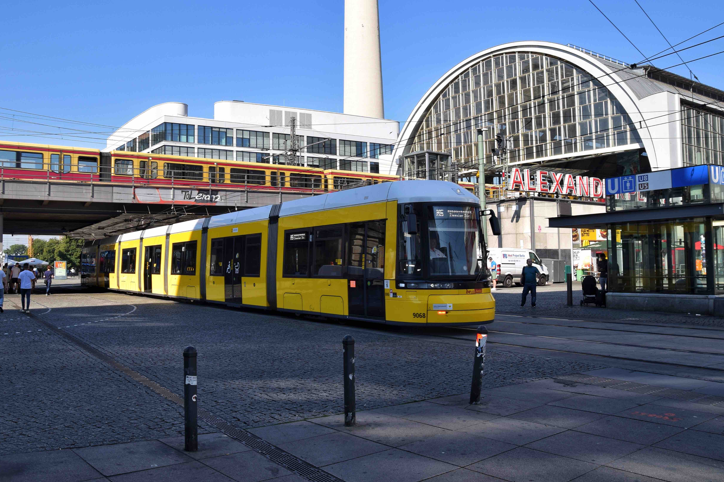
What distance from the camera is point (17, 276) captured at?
2807cm

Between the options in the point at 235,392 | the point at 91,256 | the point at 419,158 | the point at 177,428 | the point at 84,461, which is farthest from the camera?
the point at 419,158

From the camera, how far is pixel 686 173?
18.4 m

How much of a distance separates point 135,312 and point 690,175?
1682cm

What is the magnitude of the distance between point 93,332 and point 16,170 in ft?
64.1

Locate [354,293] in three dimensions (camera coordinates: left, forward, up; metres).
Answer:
(0.18, 14.72, -1.21)

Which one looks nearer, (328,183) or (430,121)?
(328,183)

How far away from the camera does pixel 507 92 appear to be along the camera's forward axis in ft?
228

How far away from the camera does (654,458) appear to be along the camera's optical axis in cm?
525

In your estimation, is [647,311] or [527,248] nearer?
[647,311]

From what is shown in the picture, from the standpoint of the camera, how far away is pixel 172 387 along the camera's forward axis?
813 cm

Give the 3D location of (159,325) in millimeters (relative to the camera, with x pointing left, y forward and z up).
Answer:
(5019, 15609, -2106)

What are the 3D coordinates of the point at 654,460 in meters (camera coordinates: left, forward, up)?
(-2.33, 5.19, -1.75)

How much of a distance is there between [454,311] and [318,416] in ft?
22.3

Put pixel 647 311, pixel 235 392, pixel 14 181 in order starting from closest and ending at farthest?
1. pixel 235 392
2. pixel 647 311
3. pixel 14 181

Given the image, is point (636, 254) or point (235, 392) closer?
point (235, 392)

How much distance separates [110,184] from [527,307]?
2102 centimetres

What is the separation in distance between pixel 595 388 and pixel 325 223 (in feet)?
29.5

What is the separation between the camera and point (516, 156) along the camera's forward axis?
69.0 meters

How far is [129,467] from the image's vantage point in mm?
4980

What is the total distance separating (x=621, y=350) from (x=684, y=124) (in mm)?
52474

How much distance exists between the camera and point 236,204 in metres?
34.0

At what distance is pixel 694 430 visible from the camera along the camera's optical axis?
20.0ft
